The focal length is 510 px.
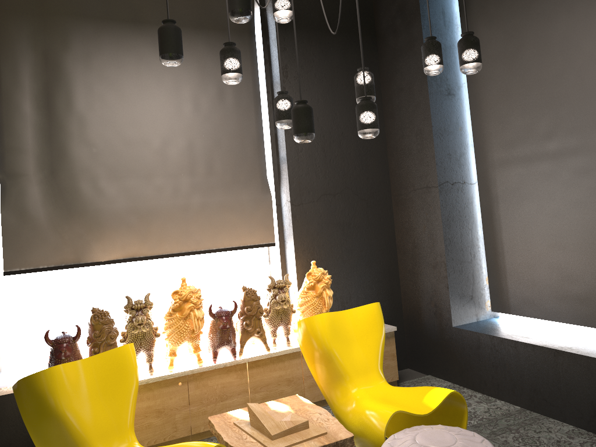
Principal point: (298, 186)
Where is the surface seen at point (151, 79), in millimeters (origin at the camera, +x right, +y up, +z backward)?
(-1250, 908, -4380)

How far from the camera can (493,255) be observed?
4509 mm

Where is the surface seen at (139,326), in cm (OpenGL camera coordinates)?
(-108, -96, -351)

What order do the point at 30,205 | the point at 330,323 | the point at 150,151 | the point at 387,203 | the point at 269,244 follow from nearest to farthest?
1. the point at 330,323
2. the point at 30,205
3. the point at 150,151
4. the point at 269,244
5. the point at 387,203

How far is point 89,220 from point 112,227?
0.18 meters

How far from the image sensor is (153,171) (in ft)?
14.2

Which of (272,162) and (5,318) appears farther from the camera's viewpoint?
(272,162)

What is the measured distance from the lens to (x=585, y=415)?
3.33 m

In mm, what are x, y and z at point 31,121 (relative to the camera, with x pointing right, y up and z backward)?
(-2044, 493, -3952)

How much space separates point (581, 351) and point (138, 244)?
10.9 ft

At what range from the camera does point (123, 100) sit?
426 cm

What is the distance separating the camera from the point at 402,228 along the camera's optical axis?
4957 millimetres

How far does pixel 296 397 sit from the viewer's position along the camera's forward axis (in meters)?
3.56

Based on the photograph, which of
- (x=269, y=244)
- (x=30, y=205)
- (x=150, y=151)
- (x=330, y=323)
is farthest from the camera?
(x=269, y=244)

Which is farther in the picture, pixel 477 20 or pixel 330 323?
pixel 477 20

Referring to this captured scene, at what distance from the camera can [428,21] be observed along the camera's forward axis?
4.60 meters

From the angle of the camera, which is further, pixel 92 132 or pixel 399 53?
pixel 399 53

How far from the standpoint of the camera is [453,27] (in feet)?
15.5

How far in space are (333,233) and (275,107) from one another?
1856 mm

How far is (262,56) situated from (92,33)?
150cm

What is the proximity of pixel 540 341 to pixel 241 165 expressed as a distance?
110 inches

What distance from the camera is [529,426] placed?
3.46 meters

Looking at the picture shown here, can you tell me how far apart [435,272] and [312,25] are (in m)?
2.54
